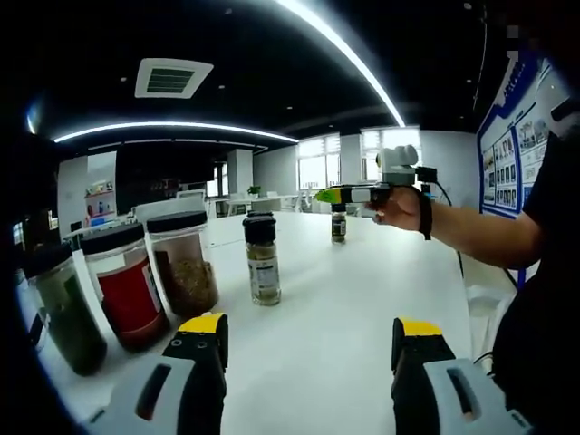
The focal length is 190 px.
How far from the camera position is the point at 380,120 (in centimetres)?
372.9

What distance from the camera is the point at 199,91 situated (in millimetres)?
1984

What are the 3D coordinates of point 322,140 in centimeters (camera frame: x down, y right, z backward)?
(-265.9, 52.7, -512.2)

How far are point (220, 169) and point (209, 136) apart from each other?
6.407ft

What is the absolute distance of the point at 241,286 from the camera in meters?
0.27

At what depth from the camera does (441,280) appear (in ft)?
0.81

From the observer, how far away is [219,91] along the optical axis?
7.121ft

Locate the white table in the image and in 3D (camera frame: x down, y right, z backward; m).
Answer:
(362, 299), at (0.089, 0.077, -0.230)

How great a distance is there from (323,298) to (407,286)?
12.8 centimetres

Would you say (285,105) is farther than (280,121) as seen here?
No

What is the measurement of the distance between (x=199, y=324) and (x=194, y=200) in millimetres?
1154

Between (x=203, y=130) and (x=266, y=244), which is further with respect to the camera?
(x=203, y=130)

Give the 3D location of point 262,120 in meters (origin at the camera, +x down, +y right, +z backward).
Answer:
(-2.500, -0.938, -3.714)

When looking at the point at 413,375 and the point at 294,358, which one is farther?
the point at 294,358

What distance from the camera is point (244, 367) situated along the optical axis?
0.13 metres

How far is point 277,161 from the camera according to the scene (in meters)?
6.13

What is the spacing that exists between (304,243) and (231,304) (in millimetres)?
304

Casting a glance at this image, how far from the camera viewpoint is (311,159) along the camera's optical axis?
544.1 cm
